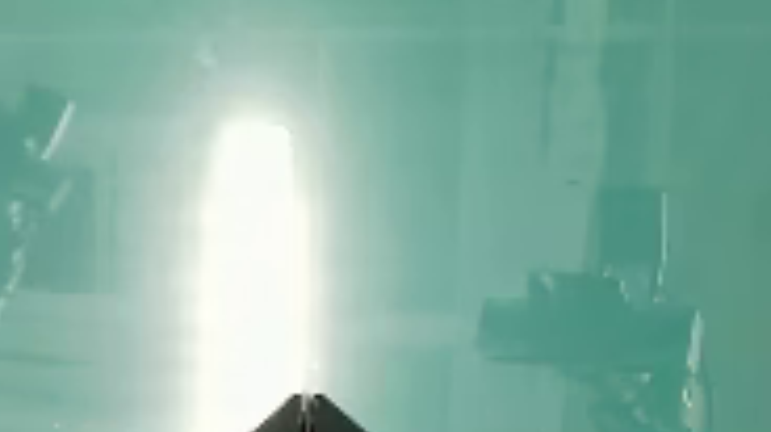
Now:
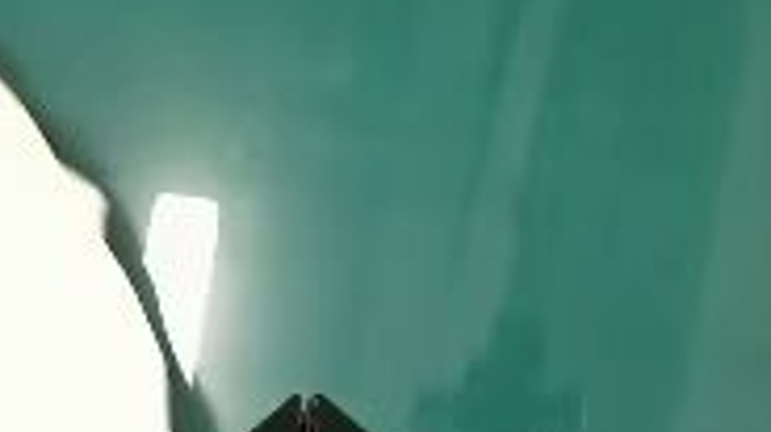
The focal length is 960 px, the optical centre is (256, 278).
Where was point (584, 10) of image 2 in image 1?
out of view
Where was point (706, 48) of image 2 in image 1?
out of view
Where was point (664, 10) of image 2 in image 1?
out of view
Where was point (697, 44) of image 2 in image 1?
out of view
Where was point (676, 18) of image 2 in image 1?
out of view
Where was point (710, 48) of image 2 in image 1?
out of view
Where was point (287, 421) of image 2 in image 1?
on the gripper
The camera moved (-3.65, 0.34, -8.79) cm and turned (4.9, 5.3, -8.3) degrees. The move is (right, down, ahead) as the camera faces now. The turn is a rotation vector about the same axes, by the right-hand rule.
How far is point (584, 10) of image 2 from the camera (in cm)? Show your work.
Match in image 1: out of view, so can't triangulate
Depth: about 43.1 cm
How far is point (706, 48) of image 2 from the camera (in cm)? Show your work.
Match in image 1: out of view, so can't triangulate
Depth: about 42.2 cm
